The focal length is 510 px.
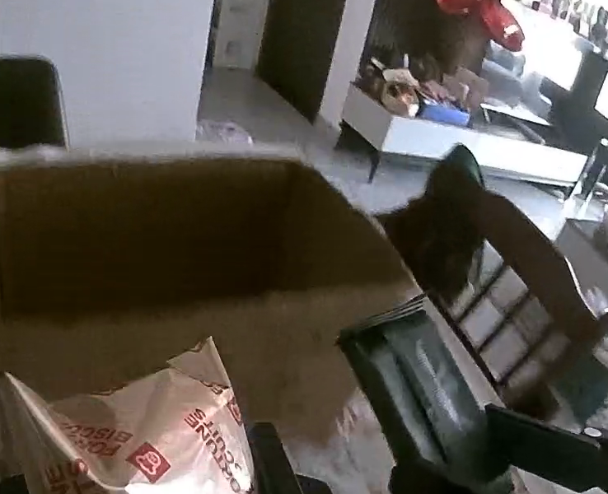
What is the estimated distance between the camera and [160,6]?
1264mm

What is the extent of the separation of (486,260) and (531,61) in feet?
9.57

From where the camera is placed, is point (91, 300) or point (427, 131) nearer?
point (91, 300)

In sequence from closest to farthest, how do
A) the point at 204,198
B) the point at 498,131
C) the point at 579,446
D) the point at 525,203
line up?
the point at 579,446 → the point at 204,198 → the point at 498,131 → the point at 525,203

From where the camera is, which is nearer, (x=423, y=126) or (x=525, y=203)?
(x=423, y=126)

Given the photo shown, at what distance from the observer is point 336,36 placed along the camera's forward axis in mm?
2746

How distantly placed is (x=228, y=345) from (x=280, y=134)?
2.63 metres

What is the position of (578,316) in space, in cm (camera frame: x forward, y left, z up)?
(56.5, -35.0, -7.2)

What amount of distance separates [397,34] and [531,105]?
1344 millimetres

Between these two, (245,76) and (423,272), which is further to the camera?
(245,76)

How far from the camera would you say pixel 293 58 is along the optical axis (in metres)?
3.17

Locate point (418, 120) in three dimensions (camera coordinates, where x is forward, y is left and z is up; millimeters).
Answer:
(2395, -578, 613)

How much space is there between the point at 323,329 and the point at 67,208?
184mm

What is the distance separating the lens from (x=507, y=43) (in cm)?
237.1

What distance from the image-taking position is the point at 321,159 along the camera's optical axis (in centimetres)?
264.1

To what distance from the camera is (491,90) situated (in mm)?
2899

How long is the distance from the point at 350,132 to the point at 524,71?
1409 millimetres

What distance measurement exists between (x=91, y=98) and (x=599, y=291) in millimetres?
1867

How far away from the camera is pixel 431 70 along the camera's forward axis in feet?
8.55

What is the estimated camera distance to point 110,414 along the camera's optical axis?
8.0 centimetres

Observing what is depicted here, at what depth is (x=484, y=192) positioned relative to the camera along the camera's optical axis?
2.350ft

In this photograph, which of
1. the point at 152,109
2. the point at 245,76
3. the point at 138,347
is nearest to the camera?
the point at 138,347

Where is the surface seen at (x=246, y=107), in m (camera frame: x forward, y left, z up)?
(3.021, 0.318, 0.855)
